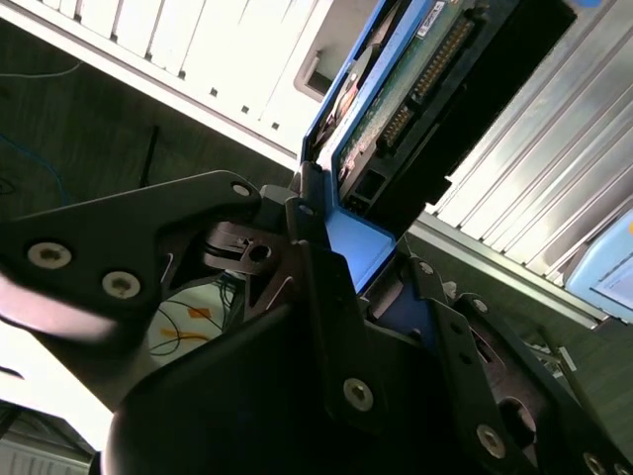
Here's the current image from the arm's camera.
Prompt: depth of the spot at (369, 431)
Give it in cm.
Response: 6.3 centimeters

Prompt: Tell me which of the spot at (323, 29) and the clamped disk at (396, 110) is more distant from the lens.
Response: the spot at (323, 29)

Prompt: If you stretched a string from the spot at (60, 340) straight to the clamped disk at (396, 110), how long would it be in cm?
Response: 10.4 centimeters

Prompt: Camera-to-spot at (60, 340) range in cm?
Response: 6.7 centimeters

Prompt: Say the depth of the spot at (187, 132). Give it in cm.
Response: 131.8 centimeters

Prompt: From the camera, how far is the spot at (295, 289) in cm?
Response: 9.1 centimeters

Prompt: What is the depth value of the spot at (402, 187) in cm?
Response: 12.9 centimeters

